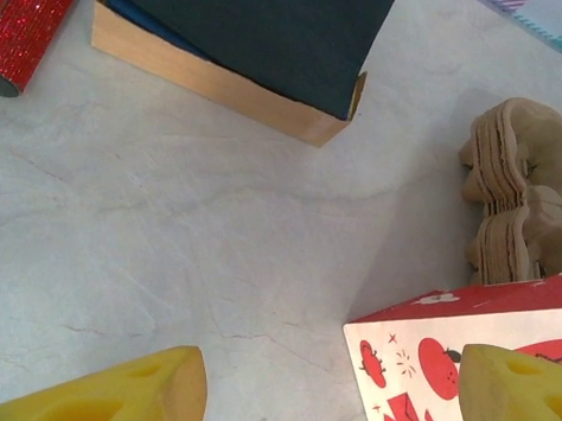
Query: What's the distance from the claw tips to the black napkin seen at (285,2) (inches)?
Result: 14.8 in away.
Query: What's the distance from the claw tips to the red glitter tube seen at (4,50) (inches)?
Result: 12.4 in away.
